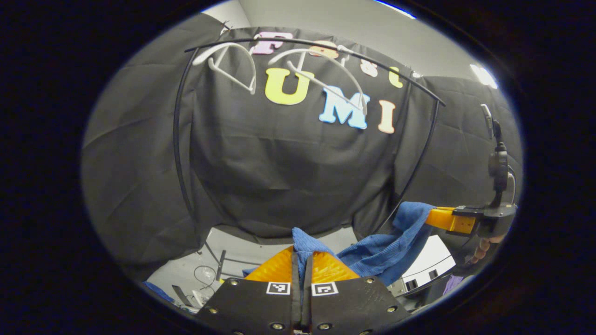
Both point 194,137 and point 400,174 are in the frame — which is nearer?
point 194,137

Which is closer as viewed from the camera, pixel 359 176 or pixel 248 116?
pixel 248 116

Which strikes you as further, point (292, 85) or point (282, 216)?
point (282, 216)

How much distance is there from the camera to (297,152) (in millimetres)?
959

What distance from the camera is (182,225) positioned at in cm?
72.9

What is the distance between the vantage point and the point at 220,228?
1.036m

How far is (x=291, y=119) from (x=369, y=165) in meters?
0.699

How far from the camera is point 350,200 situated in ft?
3.911

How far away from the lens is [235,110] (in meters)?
0.814

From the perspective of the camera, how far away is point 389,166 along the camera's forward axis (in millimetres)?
1126

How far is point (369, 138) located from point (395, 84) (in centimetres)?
65.8

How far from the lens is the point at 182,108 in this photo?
632 millimetres

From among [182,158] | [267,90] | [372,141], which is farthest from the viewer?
[372,141]

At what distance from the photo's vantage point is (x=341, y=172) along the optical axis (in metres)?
1.040

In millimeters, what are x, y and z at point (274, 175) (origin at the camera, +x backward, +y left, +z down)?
(-980, 166, 45)

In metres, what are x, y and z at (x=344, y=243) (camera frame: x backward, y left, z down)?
(-1.207, -0.439, 0.801)

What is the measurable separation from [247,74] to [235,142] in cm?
54.8

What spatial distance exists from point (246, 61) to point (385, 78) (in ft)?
3.600

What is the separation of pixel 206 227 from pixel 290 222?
70.4cm

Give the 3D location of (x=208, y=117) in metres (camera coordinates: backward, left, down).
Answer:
(-0.781, 0.588, -0.379)

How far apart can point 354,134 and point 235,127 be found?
79.9cm

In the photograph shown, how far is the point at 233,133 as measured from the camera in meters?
0.852

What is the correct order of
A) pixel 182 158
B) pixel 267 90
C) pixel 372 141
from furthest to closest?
1. pixel 372 141
2. pixel 267 90
3. pixel 182 158
